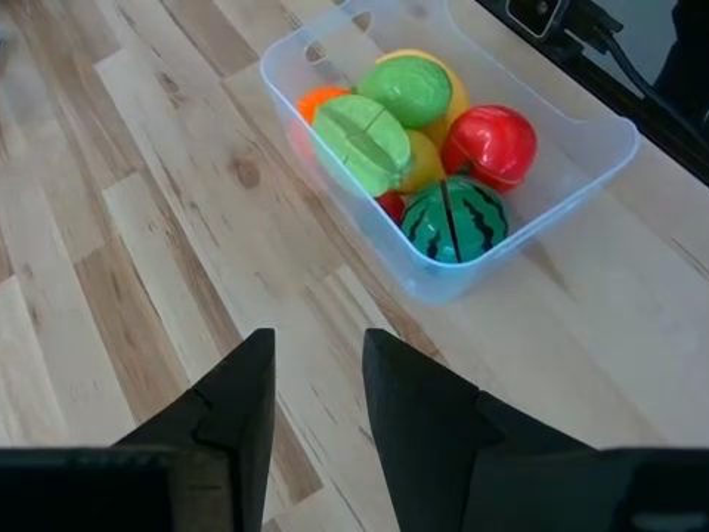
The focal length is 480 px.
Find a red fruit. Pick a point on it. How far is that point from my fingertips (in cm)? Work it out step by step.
Where the fingertips would meet: at (329, 354), depth: about 11.0 cm
Red fruit: at (489, 149), depth: about 29.7 cm
Ahead = object depth - fingertip depth = 29.7 - 11.0 = 18.7 cm
Right of the fingertips: about 11.8 cm
Down from the fingertips: about -9.5 cm
Distance = sqrt(ahead^2 + right^2 + down^2) = sqrt(18.7^2 + 11.8^2 + (-9.5)^2) = 24.1 cm
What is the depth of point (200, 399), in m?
0.071
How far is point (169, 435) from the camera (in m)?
0.061
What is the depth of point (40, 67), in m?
0.463
